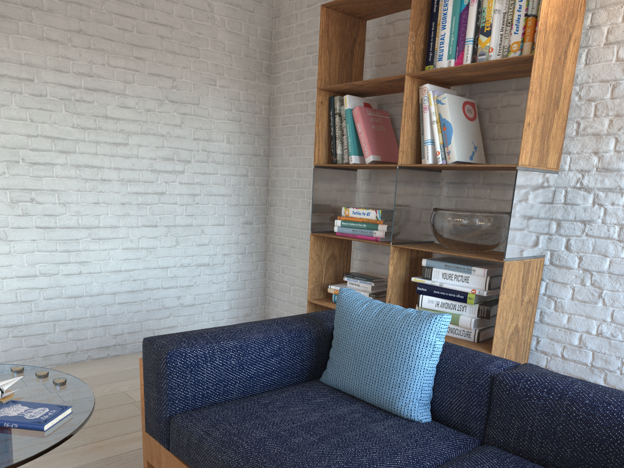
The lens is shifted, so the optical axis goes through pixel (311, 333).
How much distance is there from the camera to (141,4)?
3.28 m

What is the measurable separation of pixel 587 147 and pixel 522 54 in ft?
1.69

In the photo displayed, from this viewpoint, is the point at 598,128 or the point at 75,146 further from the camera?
the point at 75,146

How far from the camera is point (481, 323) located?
261cm

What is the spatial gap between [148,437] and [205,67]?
271 centimetres

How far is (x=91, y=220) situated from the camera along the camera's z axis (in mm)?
3383

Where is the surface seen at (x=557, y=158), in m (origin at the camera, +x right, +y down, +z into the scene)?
(1.11, -0.79, 2.41)

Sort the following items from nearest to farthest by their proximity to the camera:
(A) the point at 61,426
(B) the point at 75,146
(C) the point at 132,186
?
(A) the point at 61,426 < (B) the point at 75,146 < (C) the point at 132,186

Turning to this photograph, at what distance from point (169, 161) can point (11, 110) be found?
0.97 metres

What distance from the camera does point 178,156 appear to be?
12.0ft

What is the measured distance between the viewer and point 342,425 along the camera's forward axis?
5.95 feet

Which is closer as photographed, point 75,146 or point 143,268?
point 75,146

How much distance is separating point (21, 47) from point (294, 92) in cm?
173

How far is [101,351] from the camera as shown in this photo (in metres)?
3.63

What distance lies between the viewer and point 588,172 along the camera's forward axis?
7.89ft

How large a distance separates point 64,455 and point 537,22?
2.73 metres

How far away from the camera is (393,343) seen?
1.90m

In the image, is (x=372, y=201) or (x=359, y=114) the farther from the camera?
(x=372, y=201)

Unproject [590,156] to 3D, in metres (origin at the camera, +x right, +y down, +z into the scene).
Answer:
(1.25, -0.79, 2.39)

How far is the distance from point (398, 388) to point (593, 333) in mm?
1185

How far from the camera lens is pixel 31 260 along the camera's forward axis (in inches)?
126

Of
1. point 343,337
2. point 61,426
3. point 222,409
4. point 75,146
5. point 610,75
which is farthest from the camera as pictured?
point 75,146

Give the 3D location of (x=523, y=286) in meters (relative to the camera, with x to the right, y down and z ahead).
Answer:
(0.99, -0.22, 2.48)
